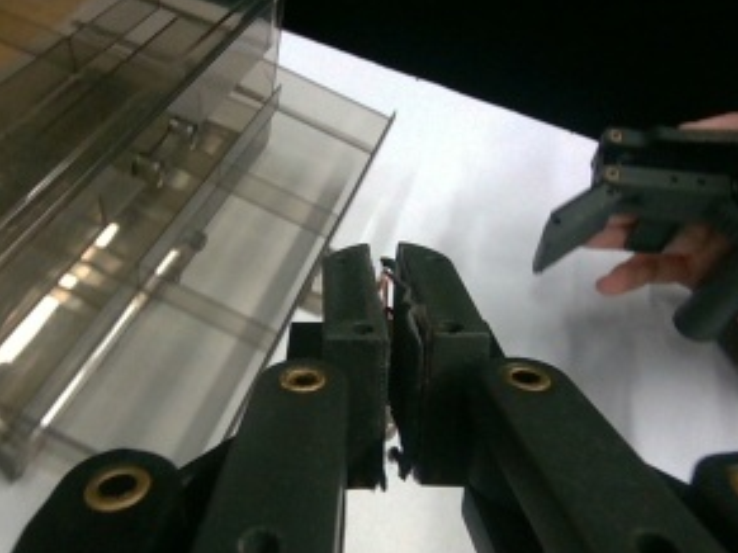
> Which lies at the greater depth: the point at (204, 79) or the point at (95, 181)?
The point at (204, 79).
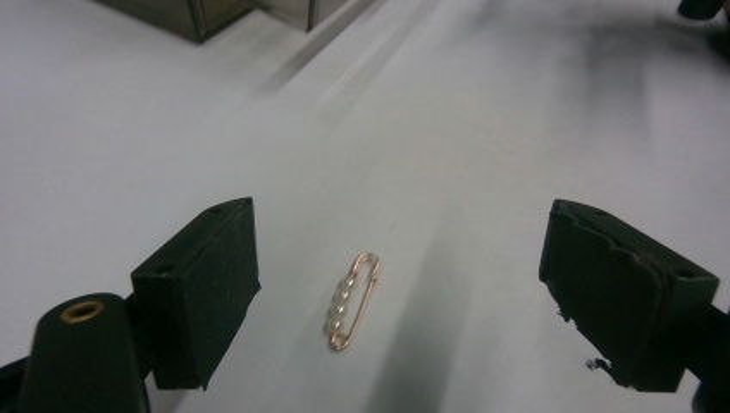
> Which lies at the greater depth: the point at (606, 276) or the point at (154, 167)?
The point at (154, 167).
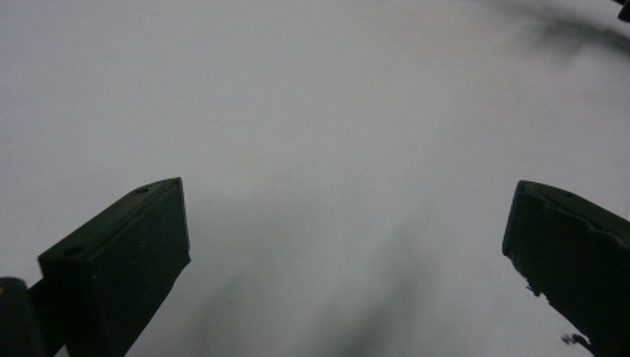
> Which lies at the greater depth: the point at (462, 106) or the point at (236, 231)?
The point at (462, 106).
